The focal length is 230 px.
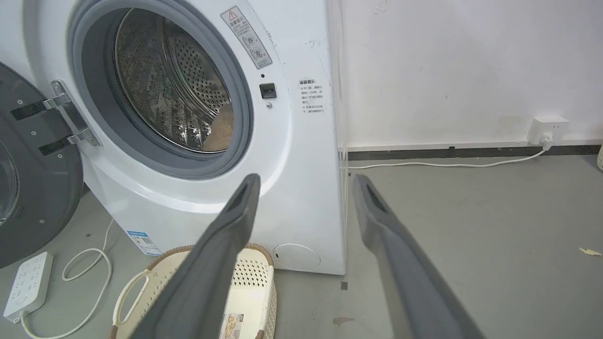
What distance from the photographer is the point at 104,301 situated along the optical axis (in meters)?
0.63

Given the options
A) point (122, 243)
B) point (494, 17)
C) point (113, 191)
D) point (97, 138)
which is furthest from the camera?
point (122, 243)

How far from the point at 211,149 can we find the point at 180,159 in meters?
0.11

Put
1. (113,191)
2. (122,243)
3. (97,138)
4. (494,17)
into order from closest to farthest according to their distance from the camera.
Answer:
(97,138), (113,191), (494,17), (122,243)

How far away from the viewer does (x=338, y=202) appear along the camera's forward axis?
1.368ft

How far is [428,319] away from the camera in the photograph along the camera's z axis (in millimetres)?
55

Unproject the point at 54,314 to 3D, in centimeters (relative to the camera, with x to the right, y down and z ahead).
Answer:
(-69.5, 42.2, 60.8)

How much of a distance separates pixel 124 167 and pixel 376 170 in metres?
0.81

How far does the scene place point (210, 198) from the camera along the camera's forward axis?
50.8cm

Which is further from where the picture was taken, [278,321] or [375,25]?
[375,25]

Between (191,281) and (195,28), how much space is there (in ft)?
1.14

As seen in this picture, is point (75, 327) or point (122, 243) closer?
point (75, 327)

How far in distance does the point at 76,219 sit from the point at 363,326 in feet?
3.99

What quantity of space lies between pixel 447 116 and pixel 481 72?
0.535 ft

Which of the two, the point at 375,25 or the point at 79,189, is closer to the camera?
the point at 79,189

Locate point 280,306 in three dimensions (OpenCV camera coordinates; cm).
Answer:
(-4.4, 33.6, 54.7)

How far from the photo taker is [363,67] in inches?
30.36

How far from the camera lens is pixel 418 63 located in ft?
2.40

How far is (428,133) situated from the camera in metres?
0.85

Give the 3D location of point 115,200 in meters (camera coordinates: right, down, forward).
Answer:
(-0.452, 0.083, 0.559)

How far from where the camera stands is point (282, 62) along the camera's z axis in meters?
0.30

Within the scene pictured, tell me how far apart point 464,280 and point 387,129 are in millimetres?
544

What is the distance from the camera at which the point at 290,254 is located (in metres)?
0.54
